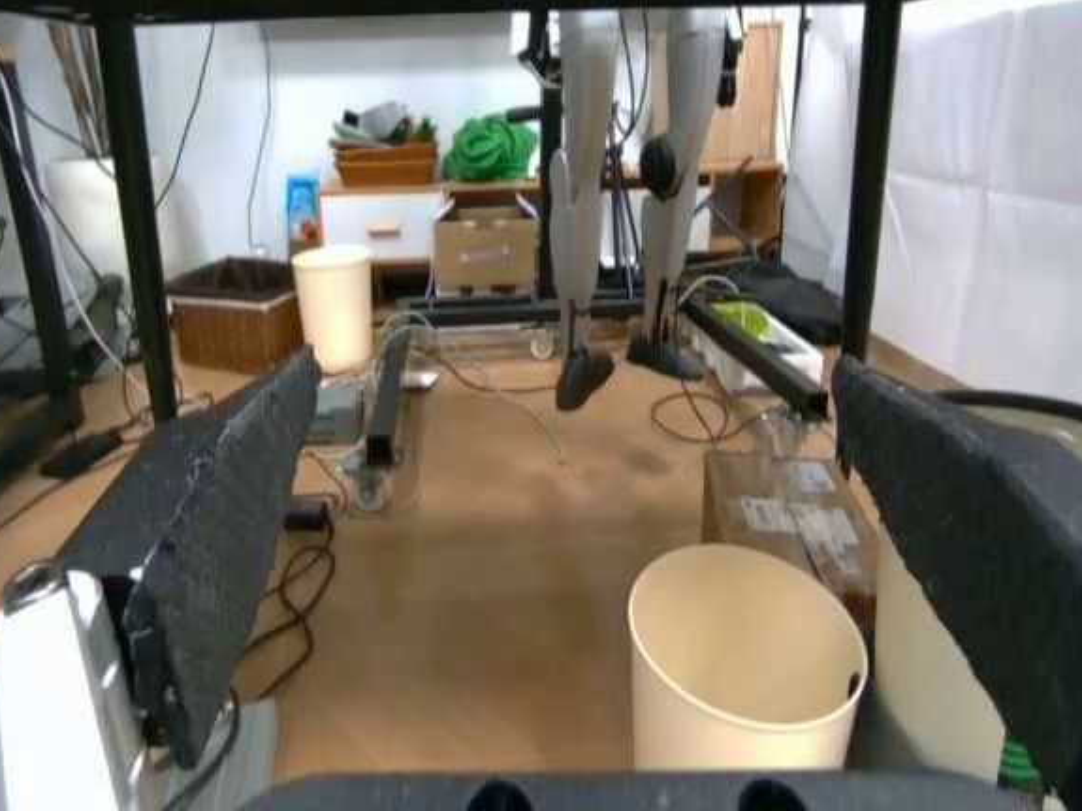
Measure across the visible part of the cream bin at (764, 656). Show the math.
Actual size ≈ 23.0 cm
Endpoints: (631, 656), (866, 656)
Size in the image = 866 - 631 = 235 px
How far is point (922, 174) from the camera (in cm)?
169.4
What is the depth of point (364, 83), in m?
2.489
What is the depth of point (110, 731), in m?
0.060
